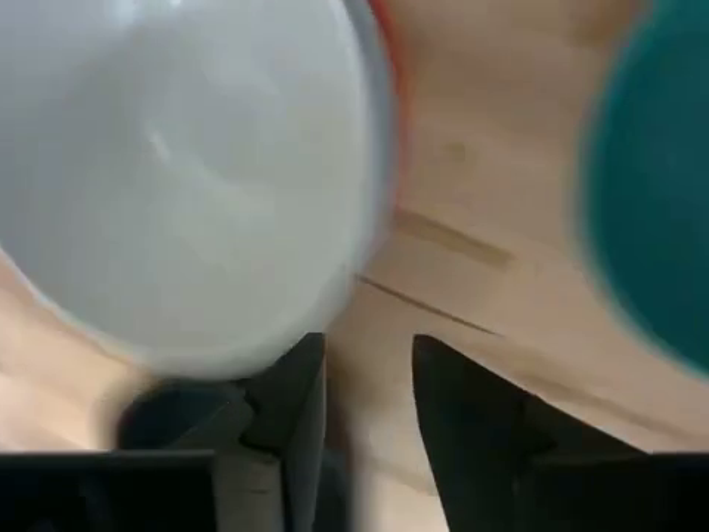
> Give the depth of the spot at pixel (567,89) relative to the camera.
About 19.4 cm.
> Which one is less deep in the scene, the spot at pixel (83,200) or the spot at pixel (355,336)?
It looks like the spot at pixel (83,200) is nearer.
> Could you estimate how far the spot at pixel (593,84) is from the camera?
The camera is 19.1 cm from the spot at pixel (593,84).
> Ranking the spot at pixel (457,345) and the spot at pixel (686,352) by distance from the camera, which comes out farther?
It would be the spot at pixel (457,345).
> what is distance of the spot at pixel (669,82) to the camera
17.5 cm from the camera.
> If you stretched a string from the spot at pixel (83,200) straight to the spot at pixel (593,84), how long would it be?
I get 20.2 cm.
